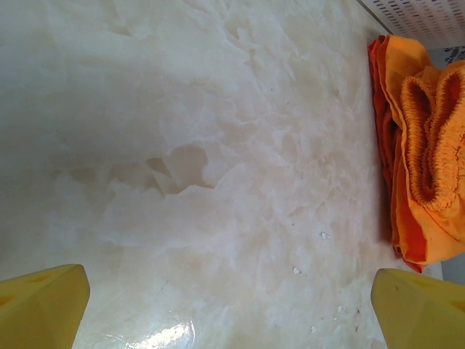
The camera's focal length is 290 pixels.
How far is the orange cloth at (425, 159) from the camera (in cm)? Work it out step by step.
Physical size ≈ 28.3 cm
Endpoints: (415, 40), (435, 261)
Size in the image = √((435 − 415)² + (261 − 40)²) = 222 px
Depth = focal length × physical size / size in the image = 290 × 28.3 / 222 = 37.0 cm
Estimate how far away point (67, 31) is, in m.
0.126
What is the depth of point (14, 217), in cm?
10.7
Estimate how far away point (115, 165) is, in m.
0.135
